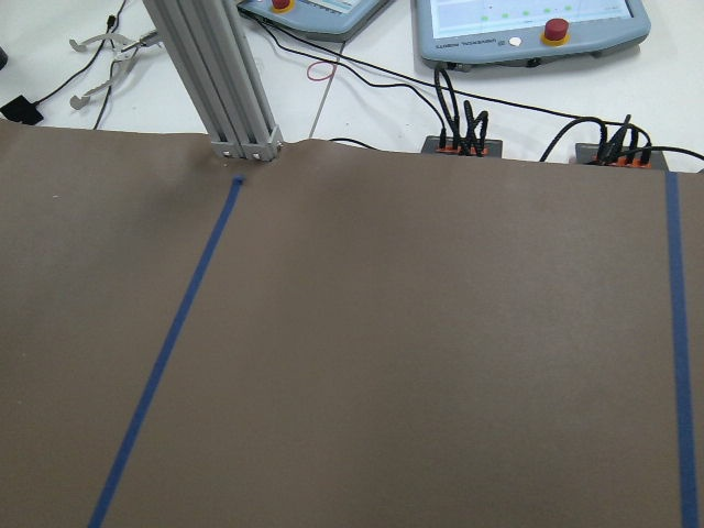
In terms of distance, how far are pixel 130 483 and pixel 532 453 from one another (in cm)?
29.4

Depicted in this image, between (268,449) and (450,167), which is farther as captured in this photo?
(450,167)

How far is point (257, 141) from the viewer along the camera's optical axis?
0.50m

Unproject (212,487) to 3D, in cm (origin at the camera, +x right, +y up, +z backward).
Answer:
(-10.2, -16.4, -36.9)

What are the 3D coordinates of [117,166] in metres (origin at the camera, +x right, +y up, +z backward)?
(-0.257, 0.104, -0.554)

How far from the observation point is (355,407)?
385 millimetres

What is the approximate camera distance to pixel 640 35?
2.128 feet

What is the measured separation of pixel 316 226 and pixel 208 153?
16.0 centimetres

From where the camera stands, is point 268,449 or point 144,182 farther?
point 144,182

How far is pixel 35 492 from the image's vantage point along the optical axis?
0.39 metres

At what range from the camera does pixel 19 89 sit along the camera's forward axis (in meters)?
0.83

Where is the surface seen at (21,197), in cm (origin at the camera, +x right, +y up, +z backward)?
(-36.1, 7.1, -55.1)

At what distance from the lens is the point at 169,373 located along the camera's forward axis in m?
0.42

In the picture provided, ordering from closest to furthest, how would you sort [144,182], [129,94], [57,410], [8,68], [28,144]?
[57,410] < [144,182] < [28,144] < [129,94] < [8,68]

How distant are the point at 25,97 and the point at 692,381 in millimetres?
961

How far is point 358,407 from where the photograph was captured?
384 mm

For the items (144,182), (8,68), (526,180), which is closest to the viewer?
(526,180)

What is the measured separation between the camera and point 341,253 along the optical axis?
0.46 metres

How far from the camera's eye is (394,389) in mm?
387

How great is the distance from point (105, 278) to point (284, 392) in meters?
0.21

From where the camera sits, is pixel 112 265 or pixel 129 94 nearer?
pixel 112 265

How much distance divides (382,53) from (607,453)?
23.97 inches

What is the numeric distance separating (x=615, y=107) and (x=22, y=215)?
2.291 feet
